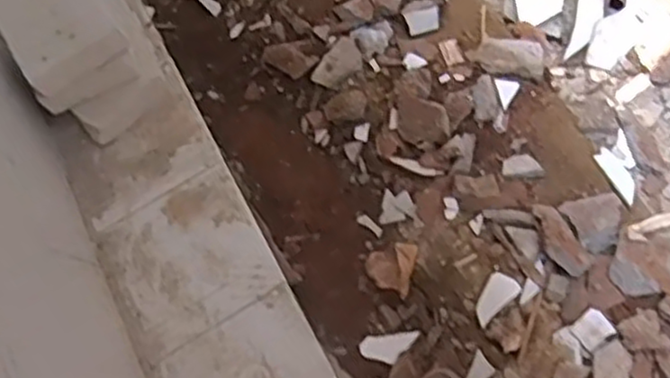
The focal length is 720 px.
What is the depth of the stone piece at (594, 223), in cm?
140.4
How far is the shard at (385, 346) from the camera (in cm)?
142.0
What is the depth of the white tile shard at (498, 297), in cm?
136.4
